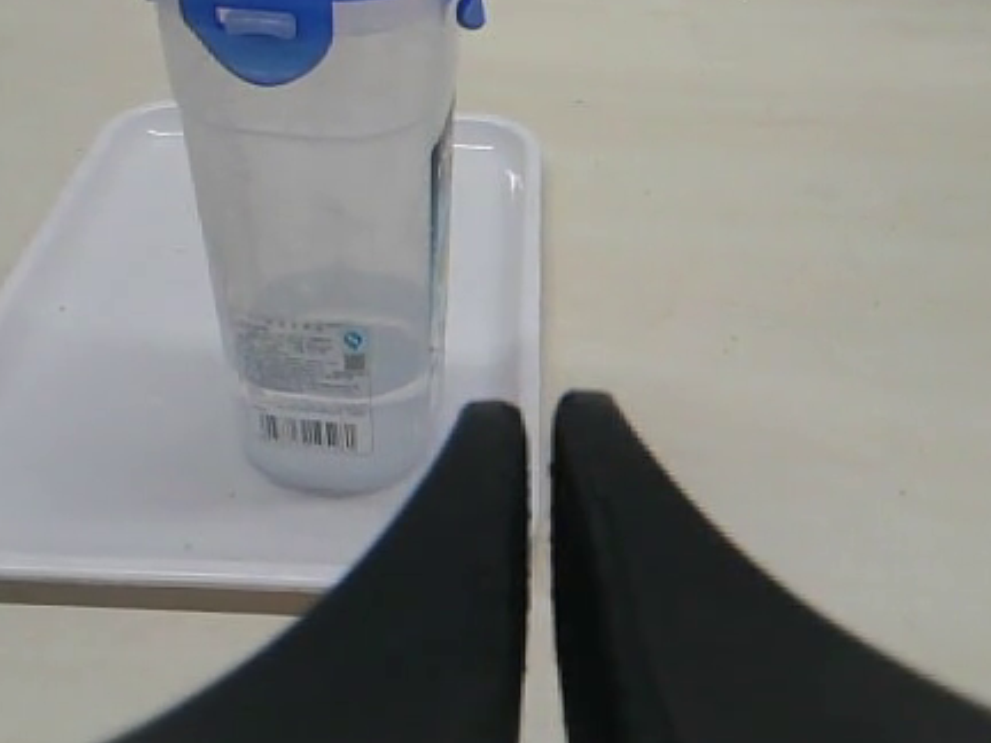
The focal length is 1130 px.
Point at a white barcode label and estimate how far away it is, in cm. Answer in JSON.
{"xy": [303, 432], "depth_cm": 34.2}
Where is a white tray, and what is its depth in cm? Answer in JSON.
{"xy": [74, 455], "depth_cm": 36.7}
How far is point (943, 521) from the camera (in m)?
0.357
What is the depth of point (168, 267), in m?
0.448
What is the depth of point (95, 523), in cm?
34.5
